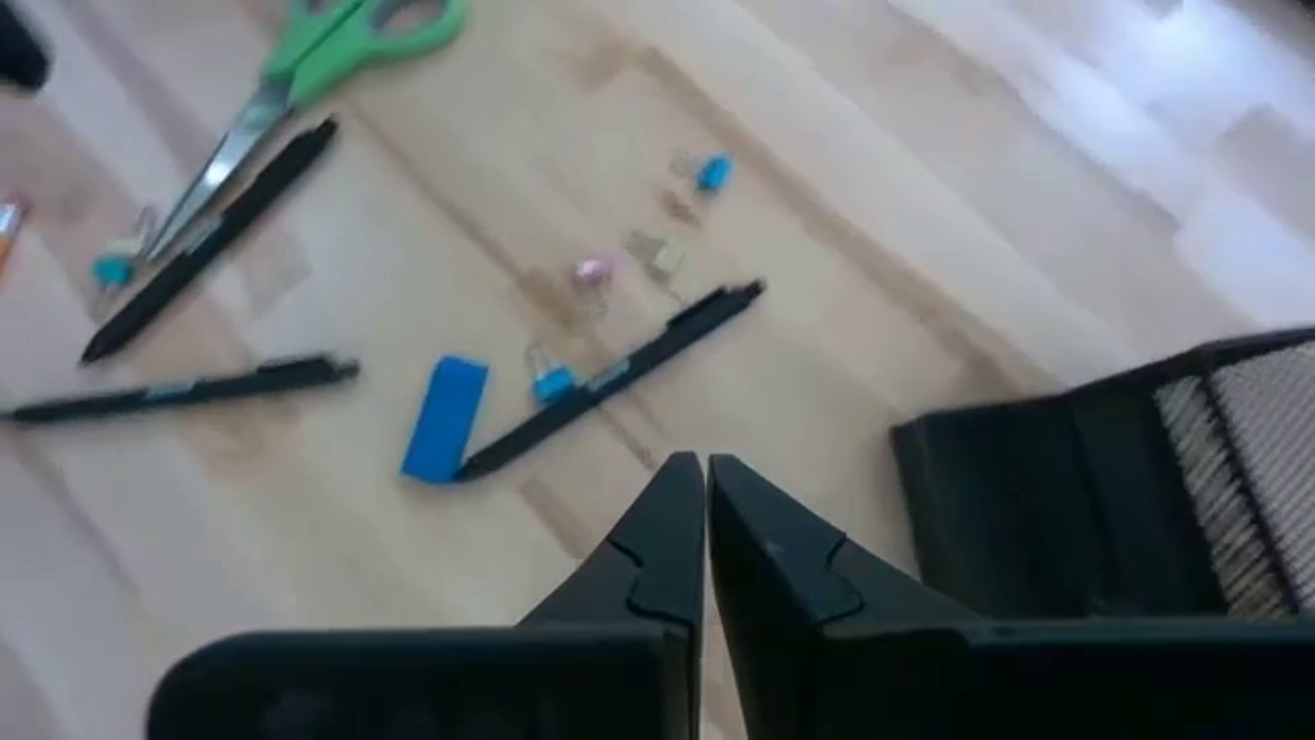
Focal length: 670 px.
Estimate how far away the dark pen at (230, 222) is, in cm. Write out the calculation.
Physical span: about 14.3 cm
Endpoints: (88, 362), (334, 122)
Span in the image = sqrt((334 - 88)^2 + (362 - 122)^2) = 344 px
Depth = focal length * physical span / span in the image = 670 * 14.3 / 344 = 27.9 cm
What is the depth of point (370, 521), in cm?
25.9
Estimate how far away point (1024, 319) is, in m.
0.273
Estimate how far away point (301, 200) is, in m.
0.292
